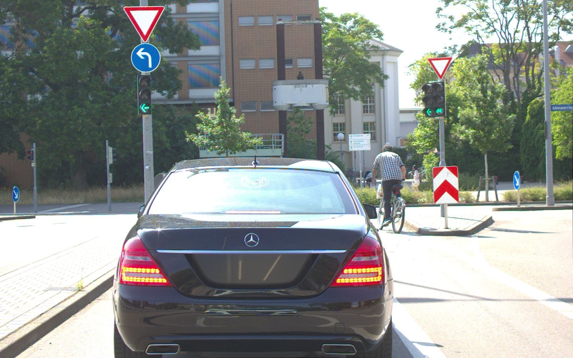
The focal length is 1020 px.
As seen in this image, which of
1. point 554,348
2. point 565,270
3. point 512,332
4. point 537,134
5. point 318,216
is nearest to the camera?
point 318,216

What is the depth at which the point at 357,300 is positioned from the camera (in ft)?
19.7

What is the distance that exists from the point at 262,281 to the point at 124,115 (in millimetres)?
54479

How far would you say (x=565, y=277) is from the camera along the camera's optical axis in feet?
43.9

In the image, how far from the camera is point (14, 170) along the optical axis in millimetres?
73636

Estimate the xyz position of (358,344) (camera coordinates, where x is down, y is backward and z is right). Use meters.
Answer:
(1.00, -6.07, 0.44)

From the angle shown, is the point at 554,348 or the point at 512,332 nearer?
the point at 554,348

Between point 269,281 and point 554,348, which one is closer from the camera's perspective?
point 269,281

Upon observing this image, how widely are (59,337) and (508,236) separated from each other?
43.0 ft

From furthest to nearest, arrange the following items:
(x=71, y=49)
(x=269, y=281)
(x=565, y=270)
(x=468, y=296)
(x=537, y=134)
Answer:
(x=537, y=134)
(x=71, y=49)
(x=565, y=270)
(x=468, y=296)
(x=269, y=281)

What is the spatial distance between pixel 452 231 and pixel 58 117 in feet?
134

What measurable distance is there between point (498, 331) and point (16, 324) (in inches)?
166

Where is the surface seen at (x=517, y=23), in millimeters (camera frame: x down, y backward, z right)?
(-10820, -73405, 16726)

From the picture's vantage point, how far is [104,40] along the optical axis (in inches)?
2329

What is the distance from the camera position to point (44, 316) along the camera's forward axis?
30.2ft

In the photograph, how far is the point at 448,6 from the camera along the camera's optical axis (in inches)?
2987

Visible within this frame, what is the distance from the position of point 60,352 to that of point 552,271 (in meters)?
8.09

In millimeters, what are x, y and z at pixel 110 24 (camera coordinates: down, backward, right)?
(-8763, -59611, -10152)

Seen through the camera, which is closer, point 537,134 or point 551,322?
point 551,322

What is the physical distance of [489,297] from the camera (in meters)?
11.5

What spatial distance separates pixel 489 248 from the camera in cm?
1763

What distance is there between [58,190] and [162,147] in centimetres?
668

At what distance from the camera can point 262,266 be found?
603 centimetres
